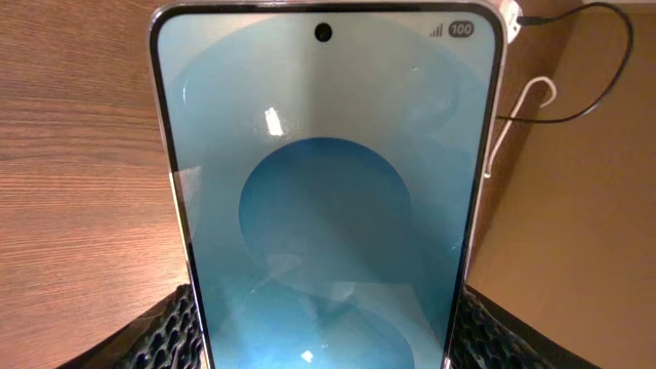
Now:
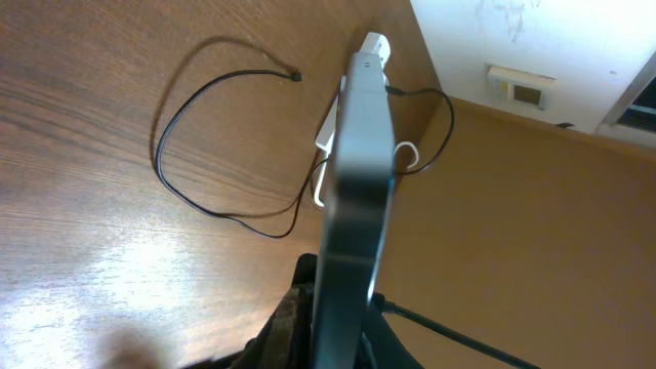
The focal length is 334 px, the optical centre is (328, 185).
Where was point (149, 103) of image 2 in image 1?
hidden
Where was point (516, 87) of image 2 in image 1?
out of view
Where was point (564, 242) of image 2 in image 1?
out of view
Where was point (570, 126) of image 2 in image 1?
out of view
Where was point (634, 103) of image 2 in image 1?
out of view
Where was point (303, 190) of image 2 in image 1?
hidden
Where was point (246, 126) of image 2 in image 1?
hidden
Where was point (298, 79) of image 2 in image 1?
hidden
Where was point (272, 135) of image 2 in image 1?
hidden
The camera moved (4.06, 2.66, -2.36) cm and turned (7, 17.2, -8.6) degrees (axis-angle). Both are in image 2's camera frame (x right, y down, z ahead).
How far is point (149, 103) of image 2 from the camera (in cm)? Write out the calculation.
Same point in image 1: hidden, so can't triangulate
Estimated depth ≈ 31.3 cm
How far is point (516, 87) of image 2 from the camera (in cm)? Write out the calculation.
Same point in image 1: out of view, so can't triangulate
Estimated depth ≈ 71.1 cm
